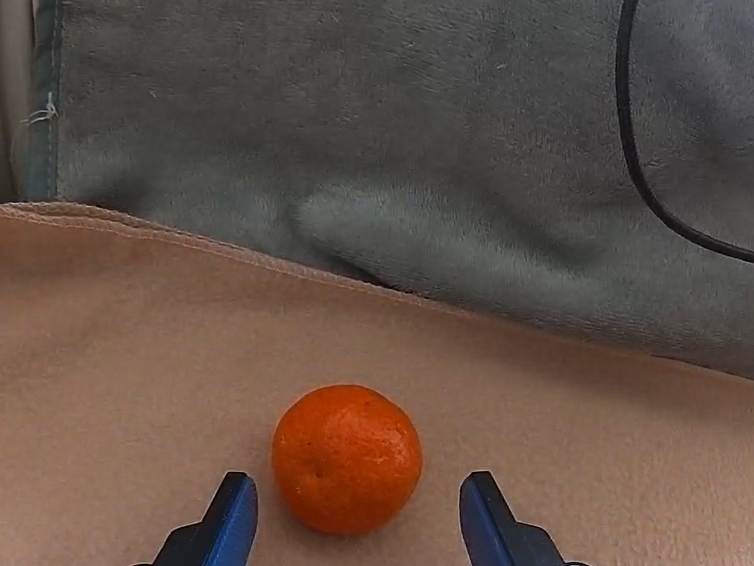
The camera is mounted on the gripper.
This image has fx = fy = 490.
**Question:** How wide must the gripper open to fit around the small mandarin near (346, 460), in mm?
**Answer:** 40mm.

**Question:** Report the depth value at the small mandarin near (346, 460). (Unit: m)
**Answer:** 0.119m.

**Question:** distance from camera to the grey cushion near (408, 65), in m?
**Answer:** 0.137m.

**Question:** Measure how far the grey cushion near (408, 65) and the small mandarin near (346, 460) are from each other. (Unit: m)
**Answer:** 0.121m.

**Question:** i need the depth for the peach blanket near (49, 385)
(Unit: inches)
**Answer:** 5.4in.

